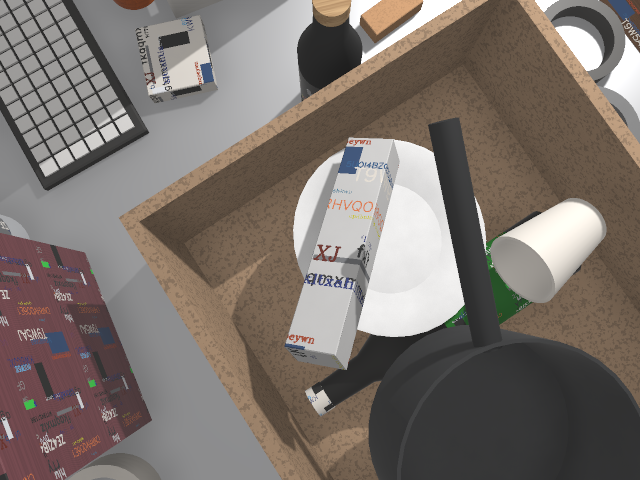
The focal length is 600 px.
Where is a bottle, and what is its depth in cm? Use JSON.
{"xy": [327, 46], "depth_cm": 50.7}
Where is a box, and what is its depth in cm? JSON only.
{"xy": [388, 16], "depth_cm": 67.4}
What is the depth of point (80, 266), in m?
0.635
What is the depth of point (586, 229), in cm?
53.4
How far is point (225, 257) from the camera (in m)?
0.664
